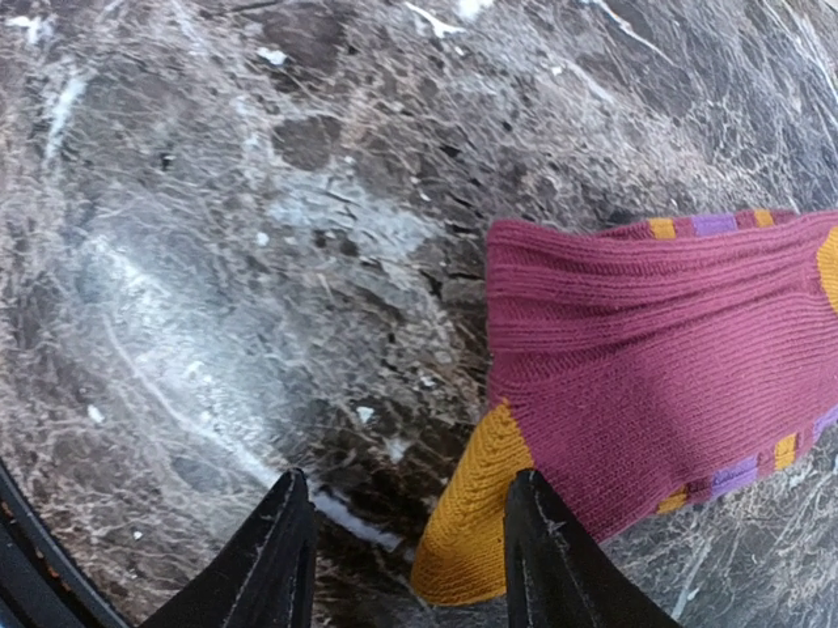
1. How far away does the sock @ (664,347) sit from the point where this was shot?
I'd estimate 9.3 centimeters.
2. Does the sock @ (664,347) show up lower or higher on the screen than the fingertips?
In the image, the sock @ (664,347) appears higher than the fingertips.
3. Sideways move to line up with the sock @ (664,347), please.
That's 5.9 centimeters to the right.
